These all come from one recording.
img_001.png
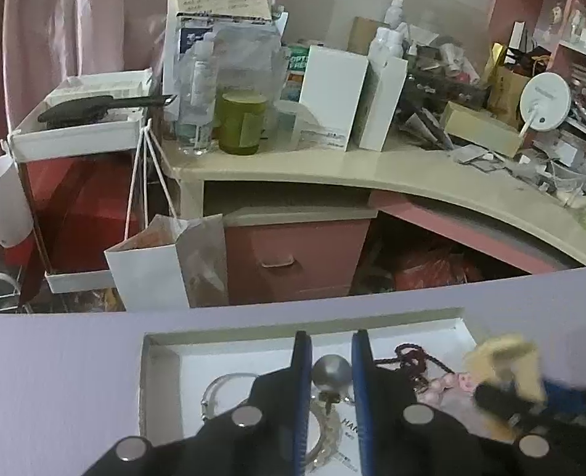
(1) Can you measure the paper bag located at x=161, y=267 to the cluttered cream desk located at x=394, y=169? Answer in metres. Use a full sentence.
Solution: The paper bag located at x=161, y=267 and the cluttered cream desk located at x=394, y=169 sit about 0.456m from each other.
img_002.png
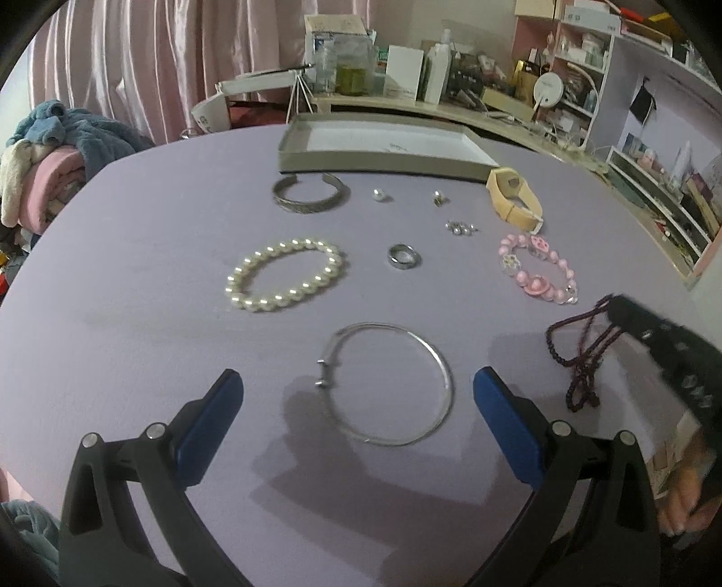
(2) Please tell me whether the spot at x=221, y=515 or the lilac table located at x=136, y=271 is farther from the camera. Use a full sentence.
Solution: Of the spot at x=221, y=515 and the lilac table located at x=136, y=271, the more distant from the viewpoint is the lilac table located at x=136, y=271.
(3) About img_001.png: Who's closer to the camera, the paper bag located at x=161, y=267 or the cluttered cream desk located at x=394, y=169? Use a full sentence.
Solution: Between the paper bag located at x=161, y=267 and the cluttered cream desk located at x=394, y=169, the one closer to the camera is the paper bag.
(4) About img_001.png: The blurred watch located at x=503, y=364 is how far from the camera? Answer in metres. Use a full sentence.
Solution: The z-distance from the camera to the blurred watch located at x=503, y=364 is 0.198m.
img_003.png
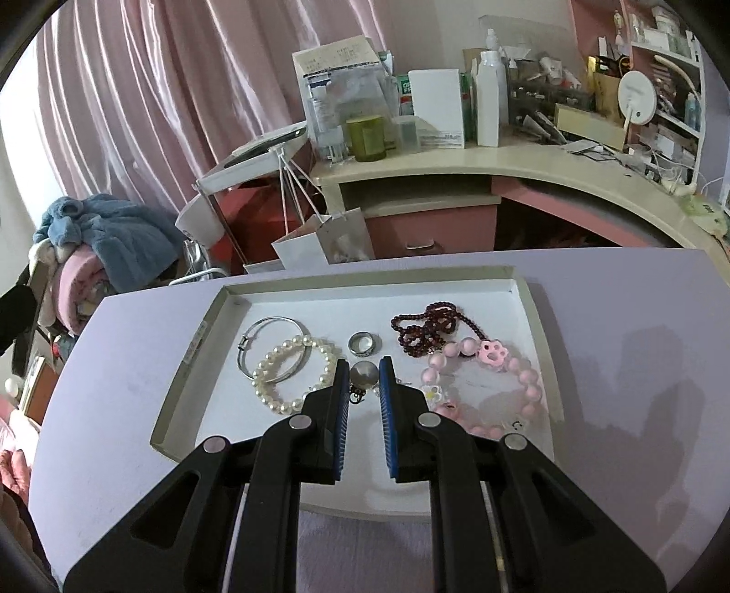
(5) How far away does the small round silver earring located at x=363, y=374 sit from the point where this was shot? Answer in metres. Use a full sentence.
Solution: The estimated depth of the small round silver earring located at x=363, y=374 from the camera is 0.126m.
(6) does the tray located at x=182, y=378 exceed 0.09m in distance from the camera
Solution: yes
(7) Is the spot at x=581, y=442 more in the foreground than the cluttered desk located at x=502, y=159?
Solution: yes
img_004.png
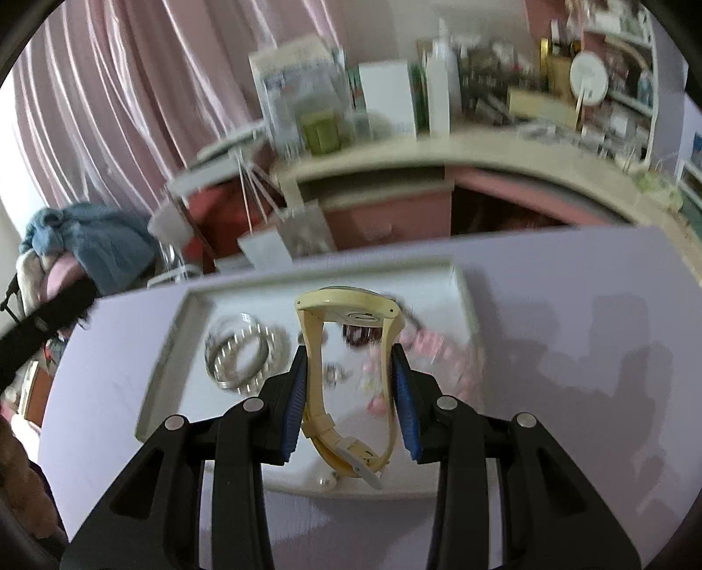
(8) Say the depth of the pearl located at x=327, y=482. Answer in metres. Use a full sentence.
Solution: The distance between the lens and the pearl located at x=327, y=482 is 0.148m.
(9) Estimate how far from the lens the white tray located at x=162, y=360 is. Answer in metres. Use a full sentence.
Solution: The camera sees the white tray located at x=162, y=360 at a depth of 0.227m.
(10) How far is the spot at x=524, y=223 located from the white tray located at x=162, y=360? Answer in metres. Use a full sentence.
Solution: The segment joining the spot at x=524, y=223 and the white tray located at x=162, y=360 has a length of 0.939m.
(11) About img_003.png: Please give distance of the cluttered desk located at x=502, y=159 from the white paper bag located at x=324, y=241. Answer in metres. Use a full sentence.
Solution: The cluttered desk located at x=502, y=159 and the white paper bag located at x=324, y=241 sit about 0.406m from each other.
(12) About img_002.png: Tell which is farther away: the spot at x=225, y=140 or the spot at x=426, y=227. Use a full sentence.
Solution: When the spot at x=225, y=140 and the spot at x=426, y=227 are compared by camera distance, the farther is the spot at x=225, y=140.
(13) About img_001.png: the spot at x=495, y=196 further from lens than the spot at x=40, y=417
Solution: yes
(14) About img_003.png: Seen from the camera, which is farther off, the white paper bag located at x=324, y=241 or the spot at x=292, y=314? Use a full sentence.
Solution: Of the white paper bag located at x=324, y=241 and the spot at x=292, y=314, the more distant from the viewpoint is the white paper bag located at x=324, y=241.
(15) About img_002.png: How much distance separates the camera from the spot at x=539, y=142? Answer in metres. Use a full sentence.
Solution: The camera sees the spot at x=539, y=142 at a depth of 0.654m.
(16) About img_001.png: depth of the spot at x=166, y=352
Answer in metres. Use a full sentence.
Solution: The picture puts the spot at x=166, y=352 at a depth of 0.281m.
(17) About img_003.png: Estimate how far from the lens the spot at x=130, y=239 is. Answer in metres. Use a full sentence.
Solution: The distance between the camera and the spot at x=130, y=239 comes out to 0.709m.
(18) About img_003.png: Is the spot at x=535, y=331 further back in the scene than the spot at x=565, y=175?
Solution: no
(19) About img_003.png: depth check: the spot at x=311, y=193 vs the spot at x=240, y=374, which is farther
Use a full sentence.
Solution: Comparing the spot at x=311, y=193 with the spot at x=240, y=374, the object at greater depth is the spot at x=311, y=193.
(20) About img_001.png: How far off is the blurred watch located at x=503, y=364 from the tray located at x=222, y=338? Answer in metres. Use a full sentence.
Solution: Taking depth into account, the tray located at x=222, y=338 and the blurred watch located at x=503, y=364 are 0.208m apart.
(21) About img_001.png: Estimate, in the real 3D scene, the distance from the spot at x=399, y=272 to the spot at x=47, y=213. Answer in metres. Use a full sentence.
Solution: From the spot at x=399, y=272 to the spot at x=47, y=213 it is 0.889m.
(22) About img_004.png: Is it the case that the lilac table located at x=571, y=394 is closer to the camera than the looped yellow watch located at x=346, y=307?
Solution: no
